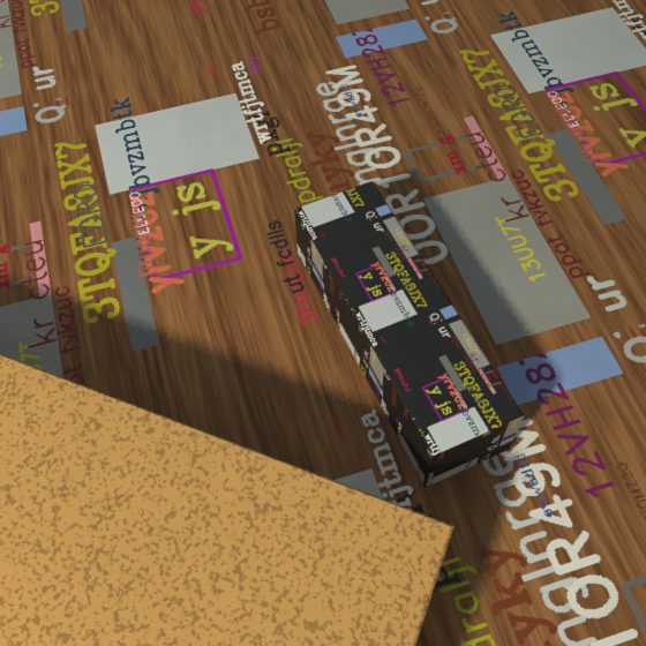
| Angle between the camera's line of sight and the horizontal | 58° |
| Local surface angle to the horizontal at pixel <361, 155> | 0° |
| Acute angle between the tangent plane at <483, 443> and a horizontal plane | 90° |
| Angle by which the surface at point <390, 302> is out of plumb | 90° |
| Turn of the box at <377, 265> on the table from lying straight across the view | 66° |
